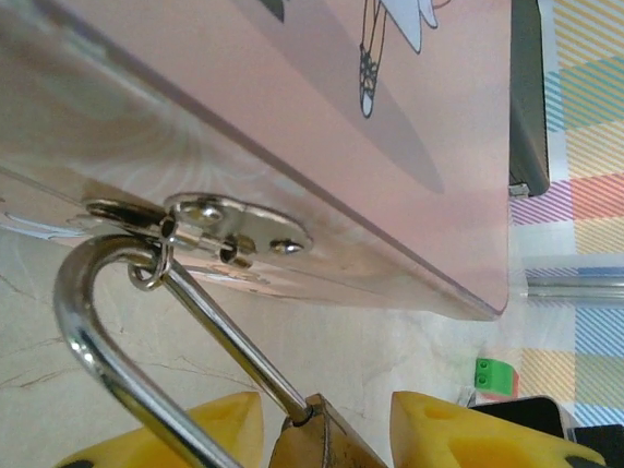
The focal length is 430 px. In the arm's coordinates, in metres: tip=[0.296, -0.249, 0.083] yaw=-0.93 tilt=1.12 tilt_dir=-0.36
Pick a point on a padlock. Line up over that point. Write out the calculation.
Padlock: at (328, 465)
Going straight down, the gripper lands at: (322, 414)
Error right in the image: about -0.015 m
Error up in the image: about -0.004 m
Image right, in the arm's axes = (cos(yaw), sin(yaw)) = (cos(-0.93), sin(-0.93)) = (0.598, -0.802)
Image up, in the arm's axes = (-sin(yaw), cos(yaw)) = (0.802, 0.598)
Move = error right * image right + error up * image up = -0.015 * (0.598, -0.802) + (-0.004) * (0.802, 0.598) = (-0.012, 0.010) m
Target = tip + move = (0.296, -0.249) + (-0.012, 0.010) = (0.284, -0.239) m
Distance to move = sqrt((-0.012)^2 + 0.010^2) = 0.016 m
Lined up already (within 0.02 m)? 0.016 < 0.02, so yes
